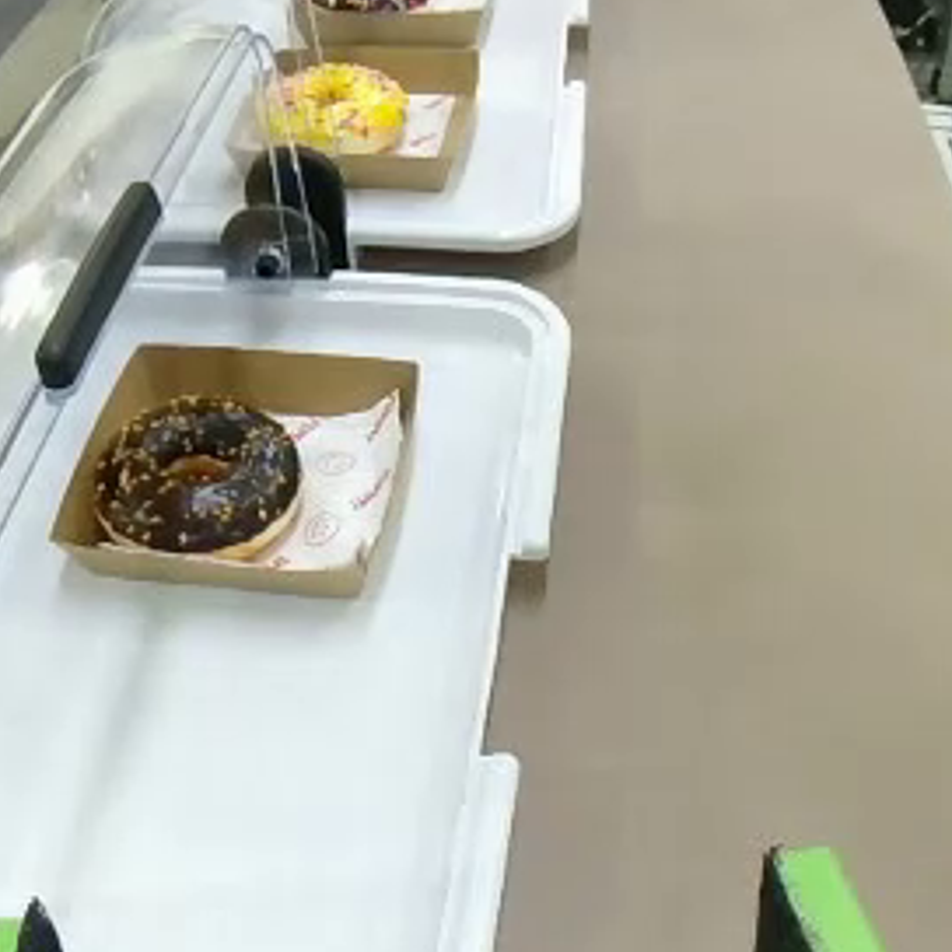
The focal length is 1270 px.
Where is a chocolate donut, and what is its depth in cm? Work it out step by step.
Pixel: (194, 477)
Opposite edges: (95, 470), (298, 480)
Size in the image = √((298 − 95)² + (480 − 470)²) = 203 px
True size ≈ 9.2 cm
Distance from the camera = focal length × true size / size in the image = 1270 × 9.2 / 203 = 57.6 cm
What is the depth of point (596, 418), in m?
0.602
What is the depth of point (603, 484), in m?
0.572
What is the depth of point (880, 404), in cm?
59.1
